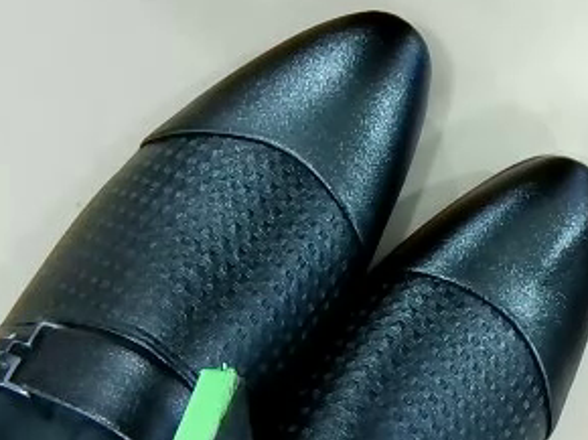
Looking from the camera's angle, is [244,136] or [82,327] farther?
[244,136]

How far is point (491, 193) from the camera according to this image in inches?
9.16

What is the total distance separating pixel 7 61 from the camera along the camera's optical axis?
0.894ft

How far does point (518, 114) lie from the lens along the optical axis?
0.267 m

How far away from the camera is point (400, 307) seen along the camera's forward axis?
21.2 cm

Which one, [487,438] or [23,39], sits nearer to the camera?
[487,438]

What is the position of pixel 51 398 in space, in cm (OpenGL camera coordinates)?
(-6.2, -4.5, -17.6)

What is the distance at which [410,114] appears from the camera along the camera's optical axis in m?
0.238

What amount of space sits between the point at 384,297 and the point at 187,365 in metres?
0.064

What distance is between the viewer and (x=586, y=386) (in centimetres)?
25.7

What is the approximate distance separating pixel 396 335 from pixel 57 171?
143 mm

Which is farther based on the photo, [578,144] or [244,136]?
[578,144]

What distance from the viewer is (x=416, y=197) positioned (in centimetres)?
26.5

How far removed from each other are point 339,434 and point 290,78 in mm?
112

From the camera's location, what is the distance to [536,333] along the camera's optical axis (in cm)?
21.7

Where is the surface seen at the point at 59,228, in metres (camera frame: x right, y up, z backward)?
(-0.088, -0.004, -0.266)

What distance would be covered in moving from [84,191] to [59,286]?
6.8cm

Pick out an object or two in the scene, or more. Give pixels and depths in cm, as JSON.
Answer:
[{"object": "buckled strap", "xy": [5, 349], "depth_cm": 19.1}]
